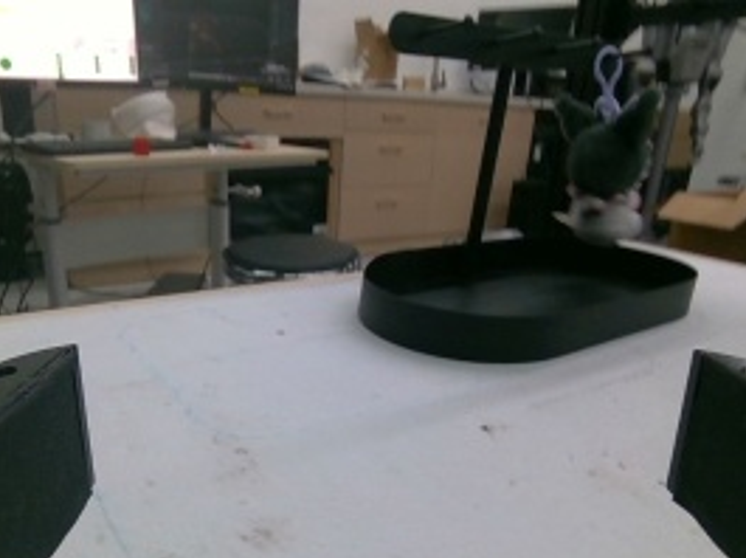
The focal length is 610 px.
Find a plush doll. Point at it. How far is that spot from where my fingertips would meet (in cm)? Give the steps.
Where the fingertips would meet: at (370, 378), depth: about 11.4 cm
Plush doll: at (609, 142), depth: about 48.0 cm
Ahead = object depth - fingertip depth = 48.0 - 11.4 = 36.6 cm
Right of the fingertips: about 22.0 cm
Down from the fingertips: about -16.2 cm
Total distance = sqrt(ahead^2 + right^2 + down^2) = sqrt(36.6^2 + 22.0^2 + (-16.2)^2) = 45.7 cm
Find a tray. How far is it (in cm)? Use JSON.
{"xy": [510, 300], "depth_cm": 47.7}
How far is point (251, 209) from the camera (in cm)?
275.0
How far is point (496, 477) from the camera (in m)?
0.251
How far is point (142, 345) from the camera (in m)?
0.367
